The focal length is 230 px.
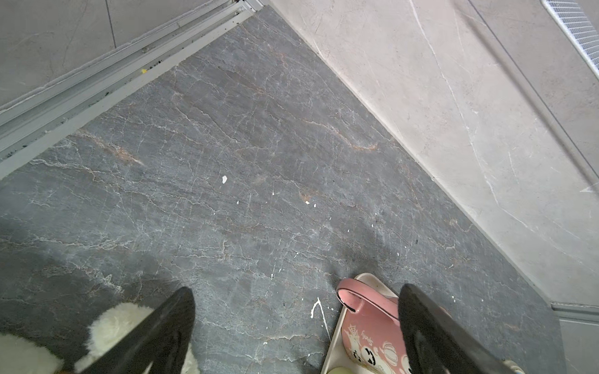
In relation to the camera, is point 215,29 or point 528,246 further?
point 528,246

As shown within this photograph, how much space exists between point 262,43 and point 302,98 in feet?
0.386

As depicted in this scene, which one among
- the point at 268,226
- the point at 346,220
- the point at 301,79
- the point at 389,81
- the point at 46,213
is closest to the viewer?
the point at 46,213

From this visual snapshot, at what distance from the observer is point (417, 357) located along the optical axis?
0.275 feet

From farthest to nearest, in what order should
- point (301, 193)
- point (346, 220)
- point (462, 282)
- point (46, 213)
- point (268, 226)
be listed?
1. point (462, 282)
2. point (346, 220)
3. point (301, 193)
4. point (268, 226)
5. point (46, 213)

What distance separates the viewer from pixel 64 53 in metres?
0.265

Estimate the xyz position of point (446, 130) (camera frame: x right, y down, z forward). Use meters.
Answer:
(0.320, -0.116, 0.492)

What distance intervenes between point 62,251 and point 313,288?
27.8 cm

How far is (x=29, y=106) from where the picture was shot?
0.255 metres

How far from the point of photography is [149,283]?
242 mm

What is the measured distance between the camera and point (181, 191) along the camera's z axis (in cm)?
27.7

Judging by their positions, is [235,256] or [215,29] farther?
[215,29]

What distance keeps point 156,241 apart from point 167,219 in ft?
0.078

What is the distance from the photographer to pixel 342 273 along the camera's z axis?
0.362m

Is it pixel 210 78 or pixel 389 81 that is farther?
pixel 389 81

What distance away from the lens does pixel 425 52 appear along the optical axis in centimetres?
40.6

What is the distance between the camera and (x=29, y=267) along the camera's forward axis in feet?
0.667

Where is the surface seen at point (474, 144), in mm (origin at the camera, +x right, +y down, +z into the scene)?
(374, -87, 487)

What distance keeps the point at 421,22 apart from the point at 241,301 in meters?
0.491

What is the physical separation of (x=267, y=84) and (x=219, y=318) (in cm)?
32.5

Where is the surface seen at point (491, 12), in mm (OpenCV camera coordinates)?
(292, -248, 331)

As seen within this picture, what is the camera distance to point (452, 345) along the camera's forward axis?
66 mm

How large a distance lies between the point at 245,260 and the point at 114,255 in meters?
0.134
